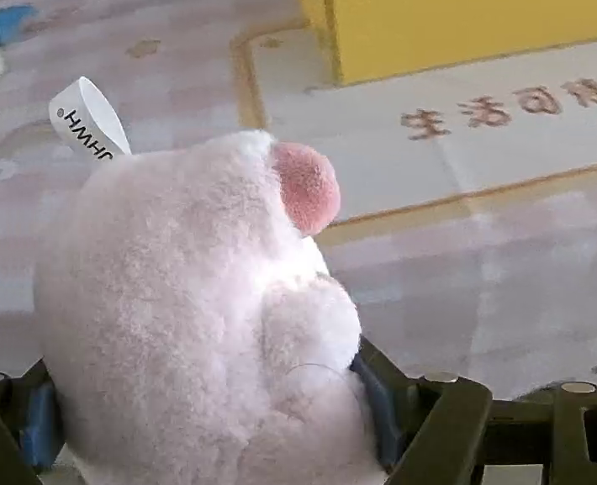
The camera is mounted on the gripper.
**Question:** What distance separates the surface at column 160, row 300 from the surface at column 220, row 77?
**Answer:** 32.6 centimeters.

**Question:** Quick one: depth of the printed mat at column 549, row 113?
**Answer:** 34.3 centimeters.

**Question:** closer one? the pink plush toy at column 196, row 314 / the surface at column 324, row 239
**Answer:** The pink plush toy at column 196, row 314.

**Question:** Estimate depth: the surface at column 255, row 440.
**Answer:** 9.7 centimeters.

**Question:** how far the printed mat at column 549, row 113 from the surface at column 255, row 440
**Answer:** 30.9 centimeters.

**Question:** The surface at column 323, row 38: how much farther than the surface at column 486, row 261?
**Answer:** 8.1 centimeters.

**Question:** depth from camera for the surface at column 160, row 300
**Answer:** 9.7 centimeters.

